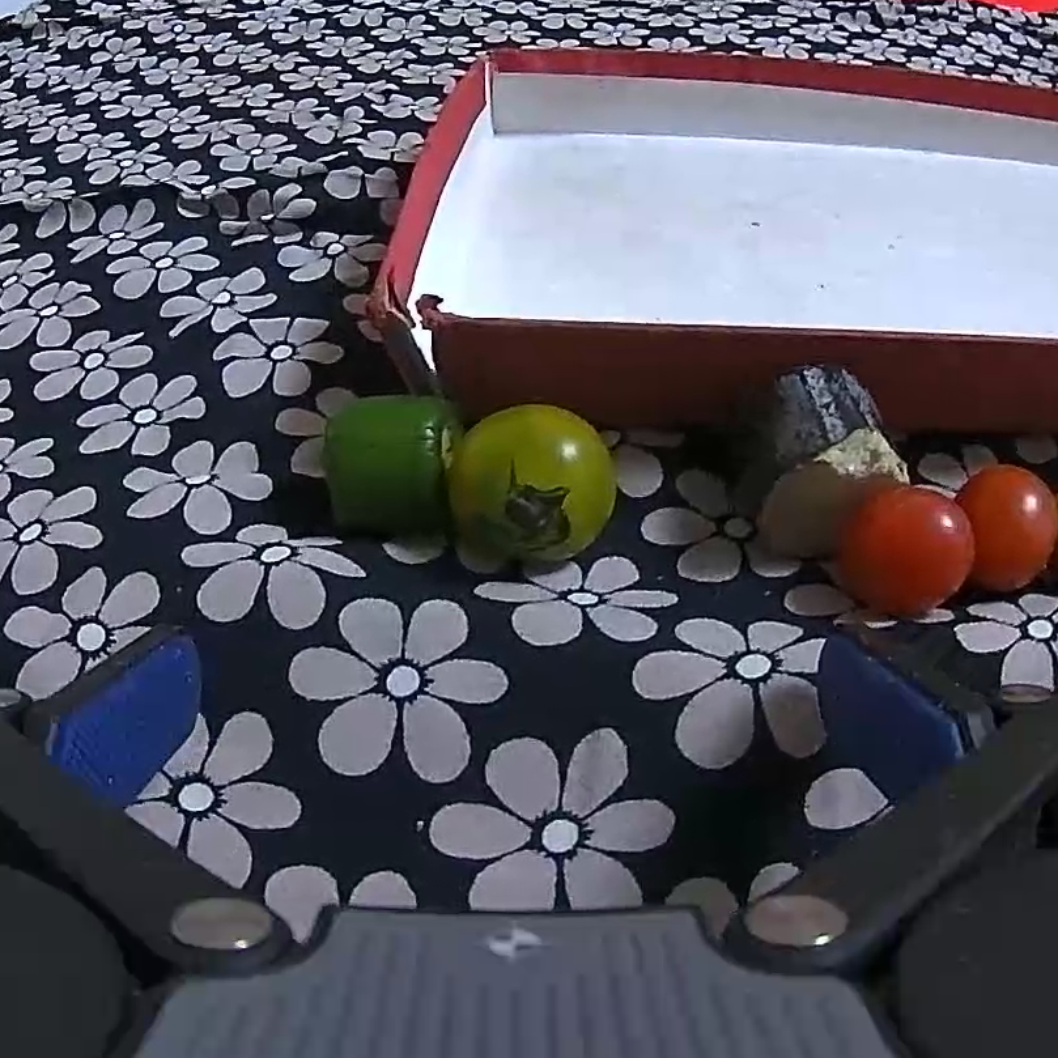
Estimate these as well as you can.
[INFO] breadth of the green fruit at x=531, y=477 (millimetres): 34
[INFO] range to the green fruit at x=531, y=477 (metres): 0.192
